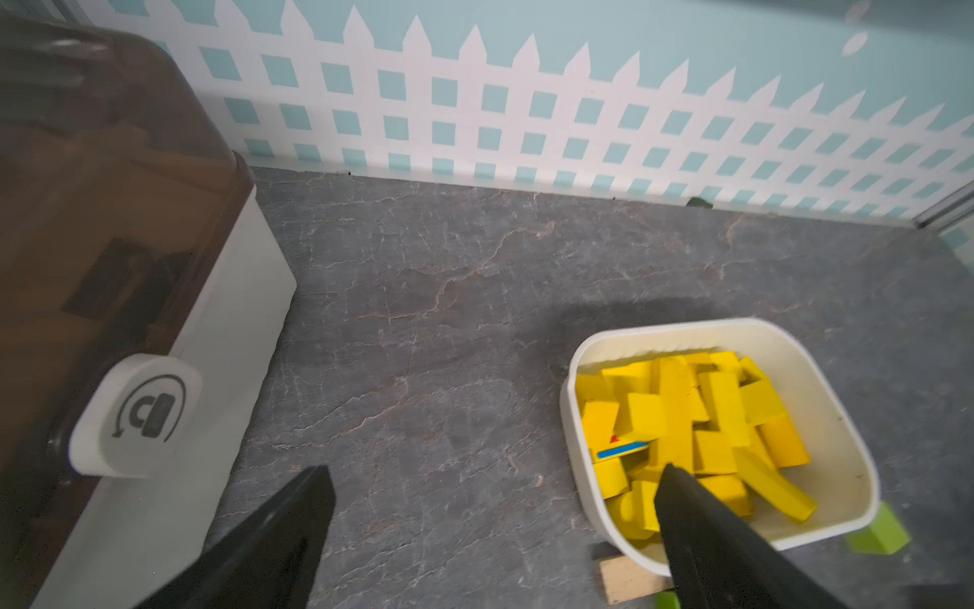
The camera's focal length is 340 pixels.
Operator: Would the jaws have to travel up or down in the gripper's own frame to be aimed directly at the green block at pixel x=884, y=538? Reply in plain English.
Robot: To aim directly at the green block at pixel x=884, y=538, the end effector must shift, in its own frame, down.
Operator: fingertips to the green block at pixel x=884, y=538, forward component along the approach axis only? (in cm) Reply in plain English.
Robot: The gripper's remaining advance to be level with the green block at pixel x=884, y=538 is 10.5 centimetres.
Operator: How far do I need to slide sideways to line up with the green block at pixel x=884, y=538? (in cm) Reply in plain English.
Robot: The lateral offset of the green block at pixel x=884, y=538 from the gripper fingertips is 33.0 centimetres to the right.
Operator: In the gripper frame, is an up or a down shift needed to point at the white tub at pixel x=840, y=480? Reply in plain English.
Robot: To aim directly at the white tub at pixel x=840, y=480, the end effector must shift, in its own frame, down.
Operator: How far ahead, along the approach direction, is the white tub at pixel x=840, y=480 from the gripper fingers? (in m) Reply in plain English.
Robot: Only counting the approach direction, the white tub at pixel x=840, y=480 is forward of the fingertip plane by 0.127 metres.
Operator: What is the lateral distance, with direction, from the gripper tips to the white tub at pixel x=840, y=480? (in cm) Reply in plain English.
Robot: I need to move sideways to line up with the white tub at pixel x=840, y=480, and the move is 29.5 centimetres to the right.
